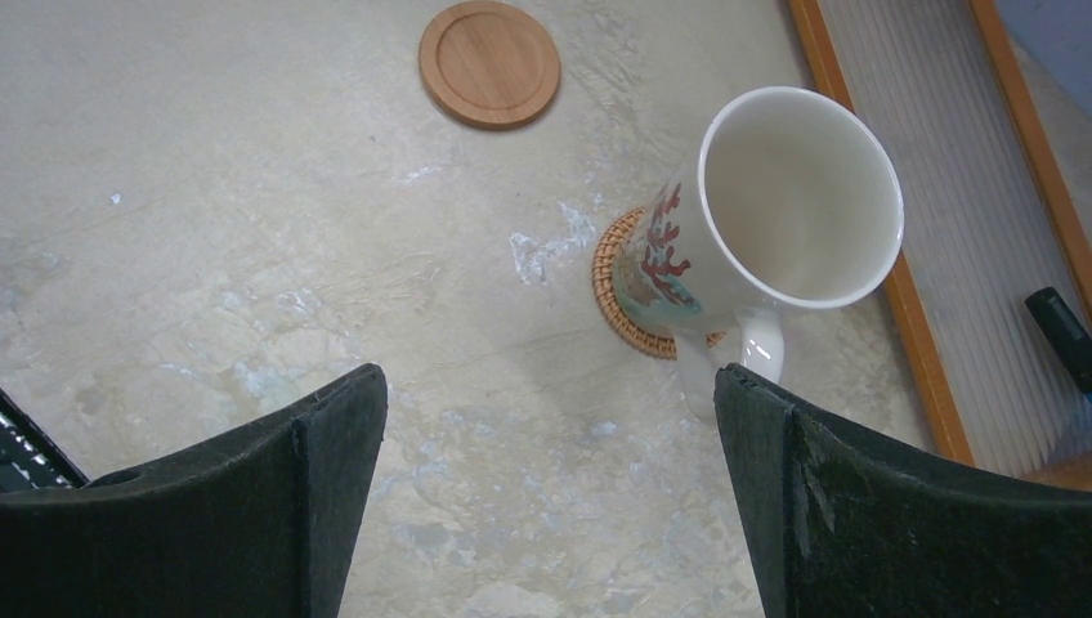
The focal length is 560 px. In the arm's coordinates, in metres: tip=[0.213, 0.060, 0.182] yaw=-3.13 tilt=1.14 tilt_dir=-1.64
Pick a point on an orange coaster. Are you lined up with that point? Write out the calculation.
Orange coaster: at (491, 63)
Where the gripper would land if lowered straight down: (496, 417)
Offset right in the image ≈ -0.011 m
Offset up in the image ≈ 0.221 m
Image right, in the arm's axes = (cos(yaw), sin(yaw)) = (cos(-3.13), sin(-3.13)) = (-1.000, -0.012)
Image up, in the arm's axes = (-sin(yaw), cos(yaw)) = (0.012, -1.000)
Move = offset right × image right + offset up × image up = -0.011 × (-1.000, -0.012) + 0.221 × (0.012, -1.000) = (0.014, -0.221) m
New position = tip + move = (0.213, 0.060) + (0.014, -0.221) = (0.227, -0.161) m
Distance to move = √(0.014² + (-0.221)²) = 0.221 m
Lined up (within 0.02 m)? 0.221 ≥ 0.02, so no
